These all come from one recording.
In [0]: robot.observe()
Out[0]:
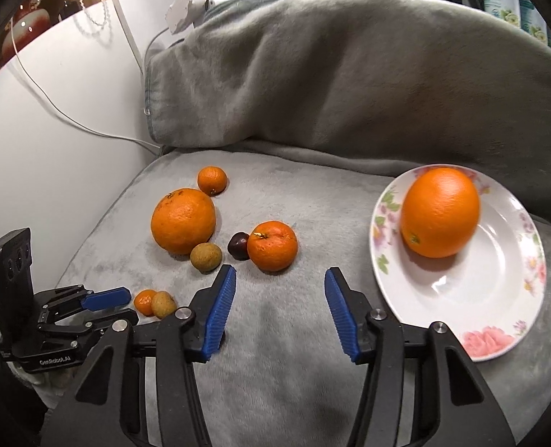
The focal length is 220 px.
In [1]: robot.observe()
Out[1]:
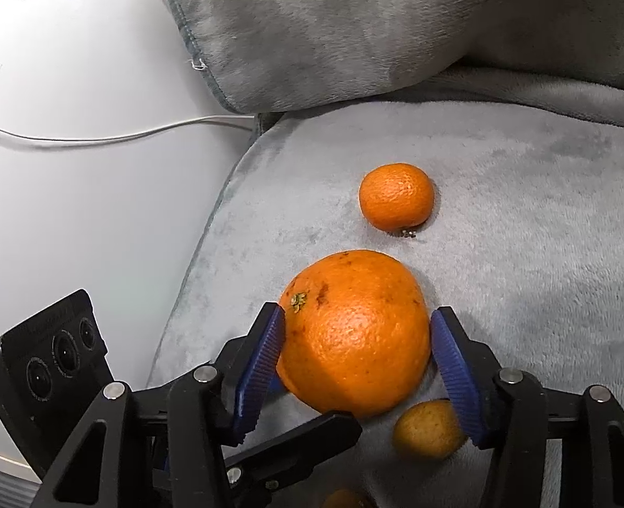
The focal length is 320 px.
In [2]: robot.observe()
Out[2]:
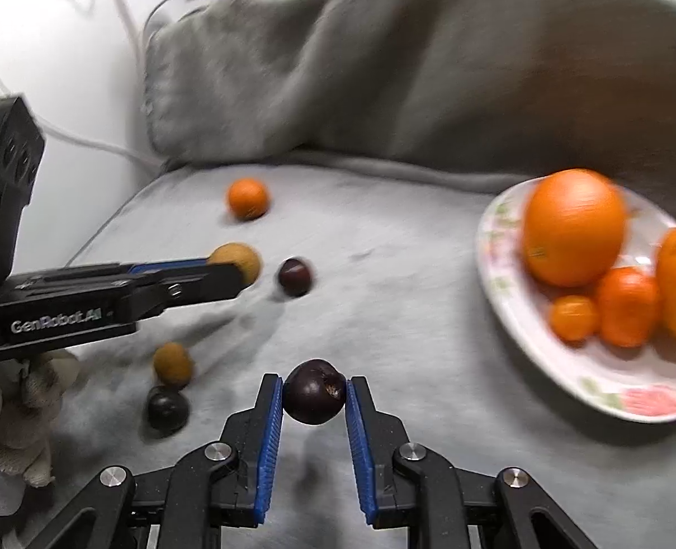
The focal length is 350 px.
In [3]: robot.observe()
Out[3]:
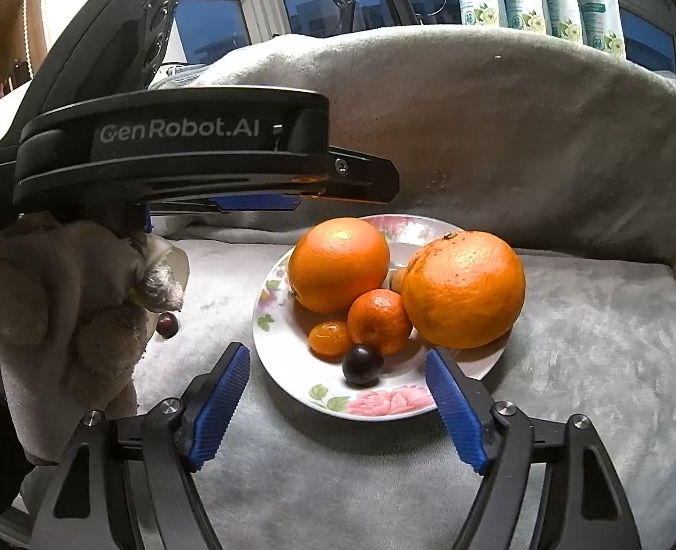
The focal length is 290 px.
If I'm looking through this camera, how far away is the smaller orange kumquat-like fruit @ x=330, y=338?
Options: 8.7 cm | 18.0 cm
18.0 cm
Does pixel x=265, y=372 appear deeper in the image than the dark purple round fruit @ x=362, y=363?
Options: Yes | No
Yes
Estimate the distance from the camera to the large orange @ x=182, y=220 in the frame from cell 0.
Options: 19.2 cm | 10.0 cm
19.2 cm
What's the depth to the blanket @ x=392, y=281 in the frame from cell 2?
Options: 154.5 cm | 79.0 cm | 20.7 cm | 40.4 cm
20.7 cm
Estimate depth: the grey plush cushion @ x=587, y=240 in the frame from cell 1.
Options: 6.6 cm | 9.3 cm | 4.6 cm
9.3 cm
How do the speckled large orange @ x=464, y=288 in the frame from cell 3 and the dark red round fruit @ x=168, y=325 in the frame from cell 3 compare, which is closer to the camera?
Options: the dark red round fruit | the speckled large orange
the speckled large orange
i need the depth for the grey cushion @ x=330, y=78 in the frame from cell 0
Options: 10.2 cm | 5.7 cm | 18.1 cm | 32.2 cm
18.1 cm
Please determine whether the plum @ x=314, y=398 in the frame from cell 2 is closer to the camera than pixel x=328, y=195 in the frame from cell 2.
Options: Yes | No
Yes
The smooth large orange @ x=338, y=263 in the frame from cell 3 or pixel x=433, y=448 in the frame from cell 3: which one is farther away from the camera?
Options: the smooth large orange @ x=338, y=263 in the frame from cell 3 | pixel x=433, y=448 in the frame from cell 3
the smooth large orange @ x=338, y=263 in the frame from cell 3
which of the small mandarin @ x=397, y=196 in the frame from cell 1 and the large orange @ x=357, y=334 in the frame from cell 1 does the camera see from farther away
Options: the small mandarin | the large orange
the small mandarin
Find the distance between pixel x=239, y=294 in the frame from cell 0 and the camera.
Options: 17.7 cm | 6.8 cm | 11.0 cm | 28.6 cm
17.7 cm
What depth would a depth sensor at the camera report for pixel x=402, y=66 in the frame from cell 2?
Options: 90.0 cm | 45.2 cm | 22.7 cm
22.7 cm
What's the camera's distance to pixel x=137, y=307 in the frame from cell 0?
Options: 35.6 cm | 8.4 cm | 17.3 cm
17.3 cm
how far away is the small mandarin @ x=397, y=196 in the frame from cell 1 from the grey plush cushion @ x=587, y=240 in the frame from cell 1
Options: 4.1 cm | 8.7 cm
8.7 cm
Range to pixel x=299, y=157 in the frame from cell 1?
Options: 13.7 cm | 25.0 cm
25.0 cm
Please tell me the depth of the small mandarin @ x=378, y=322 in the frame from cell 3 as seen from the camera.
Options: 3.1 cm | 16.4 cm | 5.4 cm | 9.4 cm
16.4 cm
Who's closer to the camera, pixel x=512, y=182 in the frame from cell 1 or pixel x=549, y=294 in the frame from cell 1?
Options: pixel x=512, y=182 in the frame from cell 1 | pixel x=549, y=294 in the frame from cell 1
pixel x=549, y=294 in the frame from cell 1
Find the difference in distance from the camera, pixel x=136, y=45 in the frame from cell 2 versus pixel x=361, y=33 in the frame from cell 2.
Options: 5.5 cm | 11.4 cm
11.4 cm
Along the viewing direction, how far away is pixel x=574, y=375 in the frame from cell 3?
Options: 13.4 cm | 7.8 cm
13.4 cm
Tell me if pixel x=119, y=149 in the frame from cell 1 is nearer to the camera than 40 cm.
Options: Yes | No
Yes
